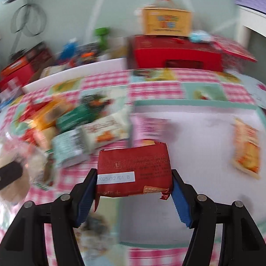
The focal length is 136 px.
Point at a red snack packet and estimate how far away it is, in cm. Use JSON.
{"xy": [134, 169], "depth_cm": 10.3}
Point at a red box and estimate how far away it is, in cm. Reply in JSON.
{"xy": [176, 53], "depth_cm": 37.9}
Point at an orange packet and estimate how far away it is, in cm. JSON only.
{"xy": [247, 147], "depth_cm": 14.6}
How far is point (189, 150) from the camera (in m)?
0.20
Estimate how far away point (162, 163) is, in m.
0.10
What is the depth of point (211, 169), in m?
0.18
